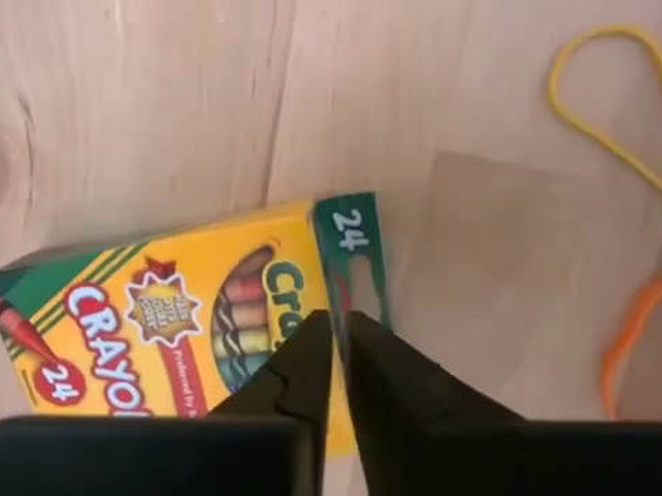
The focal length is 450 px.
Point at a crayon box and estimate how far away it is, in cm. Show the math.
Pixel: (144, 324)
Edges: (11, 361), (384, 279)
Size in the image = √((384 − 11)² + (361 − 279)²) = 382 px
Actual size ≈ 10.9 cm
Depth = focal length × actual size ÷ size in the image = 450 × 10.9 ÷ 382 = 12.8 cm
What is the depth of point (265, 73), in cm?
12.7
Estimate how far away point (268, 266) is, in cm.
11.2
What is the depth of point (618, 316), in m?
0.133
